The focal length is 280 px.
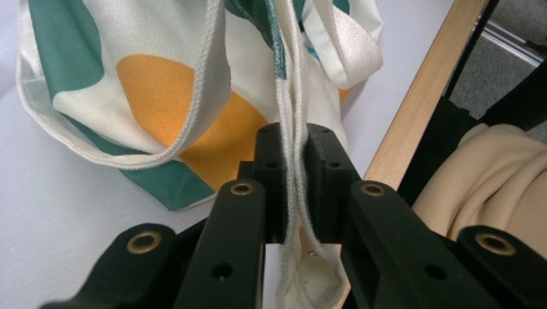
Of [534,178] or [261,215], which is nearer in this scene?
[261,215]

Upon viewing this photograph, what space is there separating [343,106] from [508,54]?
118.3 centimetres

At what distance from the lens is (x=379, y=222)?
63 mm

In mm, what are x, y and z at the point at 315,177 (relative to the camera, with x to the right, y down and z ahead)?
(13, 7, 87)

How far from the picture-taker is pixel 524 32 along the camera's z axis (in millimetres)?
1048

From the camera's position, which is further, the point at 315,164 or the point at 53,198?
the point at 53,198

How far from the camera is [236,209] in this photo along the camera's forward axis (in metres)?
0.068

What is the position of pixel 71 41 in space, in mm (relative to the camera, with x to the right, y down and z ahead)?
(-116, -65, 160)

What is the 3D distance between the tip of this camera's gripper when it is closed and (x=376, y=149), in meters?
0.131

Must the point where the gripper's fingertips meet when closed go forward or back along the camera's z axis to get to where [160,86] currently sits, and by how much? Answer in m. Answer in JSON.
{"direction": "forward", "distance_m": 0.021}

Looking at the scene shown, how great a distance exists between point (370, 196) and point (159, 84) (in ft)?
0.348

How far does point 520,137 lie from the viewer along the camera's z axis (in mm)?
304

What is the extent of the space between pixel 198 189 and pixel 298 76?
105 mm

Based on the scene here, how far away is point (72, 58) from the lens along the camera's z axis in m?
0.159

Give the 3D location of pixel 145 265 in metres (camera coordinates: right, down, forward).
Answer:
(-0.025, 0.021, 0.053)

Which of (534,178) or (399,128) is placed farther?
(534,178)

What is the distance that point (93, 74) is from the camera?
0.159m

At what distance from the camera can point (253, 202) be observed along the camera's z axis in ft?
0.233

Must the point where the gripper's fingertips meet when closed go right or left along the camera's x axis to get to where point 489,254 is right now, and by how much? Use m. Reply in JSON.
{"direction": "right", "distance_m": 0.040}

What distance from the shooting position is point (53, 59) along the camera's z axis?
6.18 inches

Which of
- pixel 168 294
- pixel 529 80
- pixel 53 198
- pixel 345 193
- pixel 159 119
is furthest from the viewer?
pixel 529 80

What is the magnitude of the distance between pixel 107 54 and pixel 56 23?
0.128 ft

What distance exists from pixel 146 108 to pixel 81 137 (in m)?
0.061

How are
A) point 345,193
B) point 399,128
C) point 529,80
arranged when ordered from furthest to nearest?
point 529,80 → point 399,128 → point 345,193

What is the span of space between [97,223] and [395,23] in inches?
11.17

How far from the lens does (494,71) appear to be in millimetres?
992

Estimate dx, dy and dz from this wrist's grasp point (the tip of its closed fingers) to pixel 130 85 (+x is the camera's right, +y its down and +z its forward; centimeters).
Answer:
(-7.5, -3.0, 3.0)
